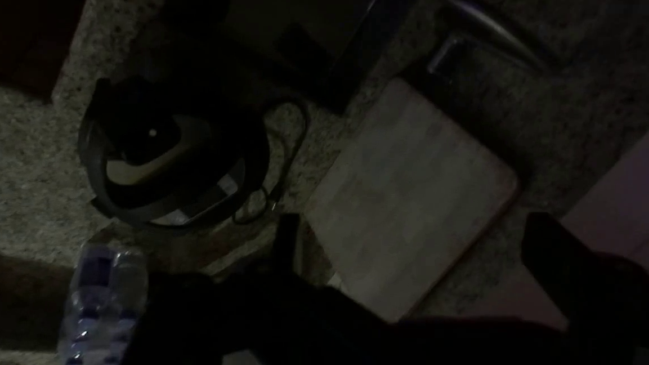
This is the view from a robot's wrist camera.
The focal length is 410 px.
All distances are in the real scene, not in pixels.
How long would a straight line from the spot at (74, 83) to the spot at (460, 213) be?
66.4 centimetres.
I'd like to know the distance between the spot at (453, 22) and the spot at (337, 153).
35.4 centimetres.
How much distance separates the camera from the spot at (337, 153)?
93.0 centimetres.
